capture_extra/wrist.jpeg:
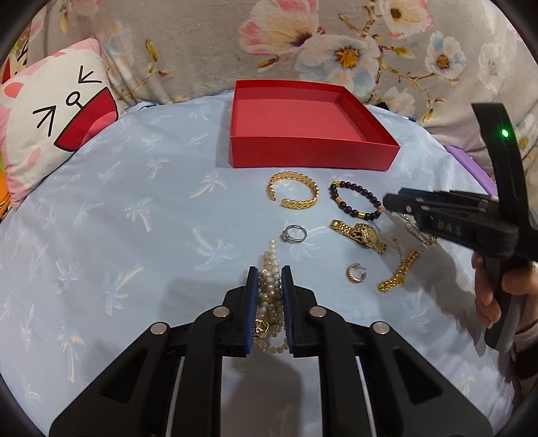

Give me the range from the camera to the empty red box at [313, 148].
244 mm

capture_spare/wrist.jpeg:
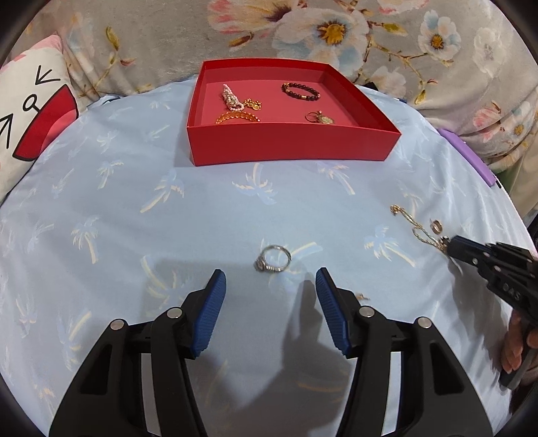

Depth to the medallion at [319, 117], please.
250 mm

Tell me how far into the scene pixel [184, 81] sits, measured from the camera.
365 mm

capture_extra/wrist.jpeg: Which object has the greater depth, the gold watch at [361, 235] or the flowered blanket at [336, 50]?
the flowered blanket

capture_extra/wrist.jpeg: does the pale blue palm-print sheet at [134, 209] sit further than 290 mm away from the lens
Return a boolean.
false

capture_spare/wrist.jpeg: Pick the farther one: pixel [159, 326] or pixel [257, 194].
pixel [257, 194]

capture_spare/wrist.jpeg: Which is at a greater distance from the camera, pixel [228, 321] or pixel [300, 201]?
pixel [300, 201]

